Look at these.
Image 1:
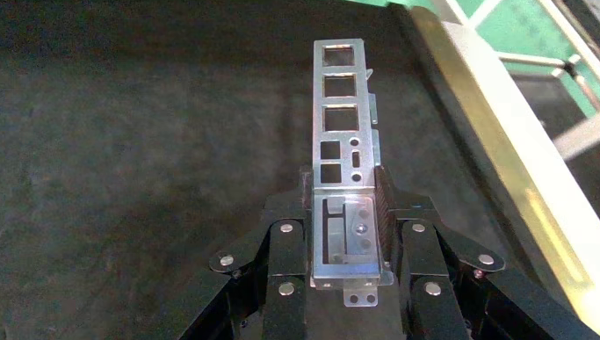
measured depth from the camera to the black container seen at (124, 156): 195 millimeters.
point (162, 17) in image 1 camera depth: 251 millimeters.
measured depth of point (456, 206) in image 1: 282 millimeters.
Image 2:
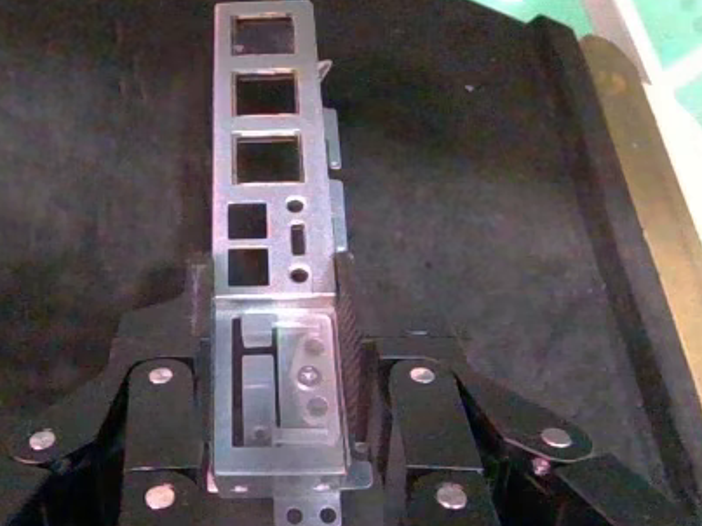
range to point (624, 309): 306 millimeters.
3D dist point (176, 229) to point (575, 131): 211 millimeters.
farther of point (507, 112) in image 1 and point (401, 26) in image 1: Point (507, 112) in image 1.
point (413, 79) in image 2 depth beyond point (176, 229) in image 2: 95 millimeters.
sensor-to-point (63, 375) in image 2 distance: 153 millimeters.
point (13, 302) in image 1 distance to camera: 149 millimeters.
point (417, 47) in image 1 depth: 366 millimeters.
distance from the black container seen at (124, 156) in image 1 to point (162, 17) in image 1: 107 millimeters.
